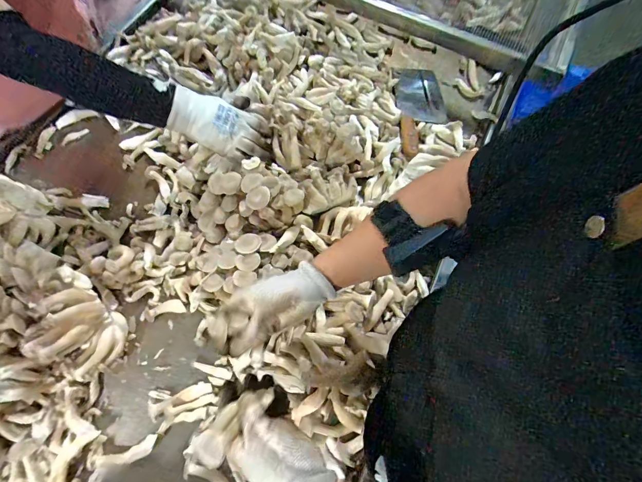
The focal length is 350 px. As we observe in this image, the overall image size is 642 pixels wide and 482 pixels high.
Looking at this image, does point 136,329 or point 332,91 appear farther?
point 332,91

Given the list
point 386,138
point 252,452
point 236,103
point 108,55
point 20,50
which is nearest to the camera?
point 252,452

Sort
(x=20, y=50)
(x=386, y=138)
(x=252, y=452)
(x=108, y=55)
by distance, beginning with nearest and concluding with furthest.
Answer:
(x=252, y=452) < (x=20, y=50) < (x=386, y=138) < (x=108, y=55)

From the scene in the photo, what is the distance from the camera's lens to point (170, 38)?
2.643 feet

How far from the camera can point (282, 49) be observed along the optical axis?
765 mm

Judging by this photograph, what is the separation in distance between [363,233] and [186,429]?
0.40 meters

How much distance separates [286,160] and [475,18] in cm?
63.5

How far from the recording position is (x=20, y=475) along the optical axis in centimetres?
48.0

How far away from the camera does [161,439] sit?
0.51 metres

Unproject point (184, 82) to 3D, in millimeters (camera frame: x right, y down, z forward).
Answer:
(-310, -359, 790)

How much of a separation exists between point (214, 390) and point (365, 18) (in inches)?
33.36

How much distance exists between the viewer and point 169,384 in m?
0.54

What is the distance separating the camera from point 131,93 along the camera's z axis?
0.52 metres

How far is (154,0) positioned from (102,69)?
0.52 metres

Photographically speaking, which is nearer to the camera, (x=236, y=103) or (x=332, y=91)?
(x=236, y=103)

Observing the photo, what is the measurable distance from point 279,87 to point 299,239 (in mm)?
340

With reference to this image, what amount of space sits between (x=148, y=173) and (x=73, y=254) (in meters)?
0.19

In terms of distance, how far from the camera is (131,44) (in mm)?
821

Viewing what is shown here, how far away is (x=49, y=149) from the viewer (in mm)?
730

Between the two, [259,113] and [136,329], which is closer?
[136,329]

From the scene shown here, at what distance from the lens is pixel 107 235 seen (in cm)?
61.4

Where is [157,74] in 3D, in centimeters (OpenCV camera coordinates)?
(-37.1, -37.8, 79.4)

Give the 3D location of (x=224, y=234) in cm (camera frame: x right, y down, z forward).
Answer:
(-16.1, -1.1, 58.2)
